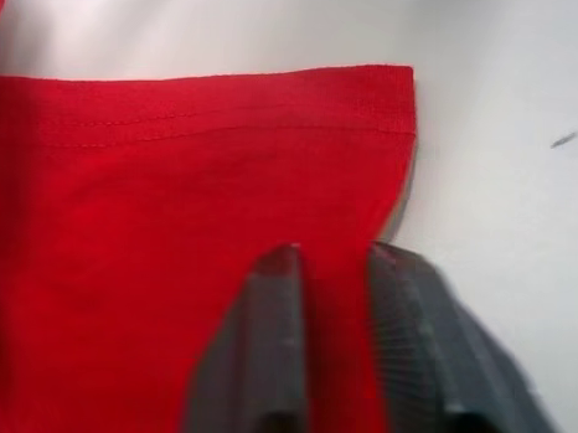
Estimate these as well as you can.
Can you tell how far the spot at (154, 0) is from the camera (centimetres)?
Along the camera's viewing axis, the spot at (154, 0) is 15.5 cm out.

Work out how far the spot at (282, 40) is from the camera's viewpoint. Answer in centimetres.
Along the camera's viewing axis, the spot at (282, 40) is 13.3 cm out.

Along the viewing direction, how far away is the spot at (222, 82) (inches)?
The spot at (222, 82) has a depth from the camera of 5.0 in.

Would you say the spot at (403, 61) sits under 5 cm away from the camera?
no

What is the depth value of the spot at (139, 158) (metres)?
The spot at (139, 158) lies at roughly 0.117 m from the camera.

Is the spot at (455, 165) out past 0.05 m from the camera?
yes

